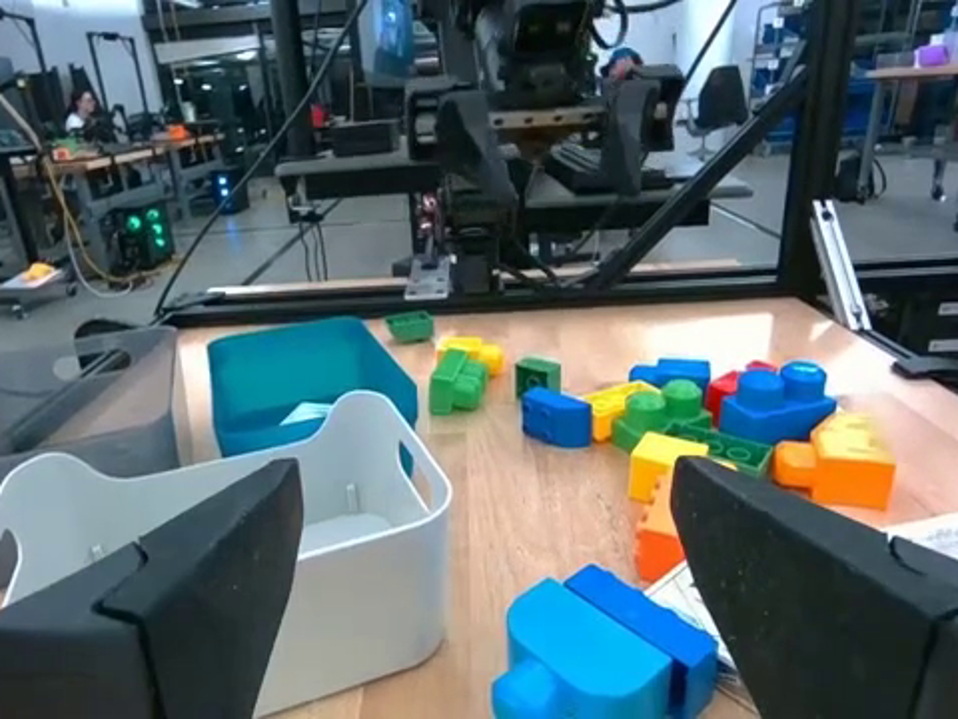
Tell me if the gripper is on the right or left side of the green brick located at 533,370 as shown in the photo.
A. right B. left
B

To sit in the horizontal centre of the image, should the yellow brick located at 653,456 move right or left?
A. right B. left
B

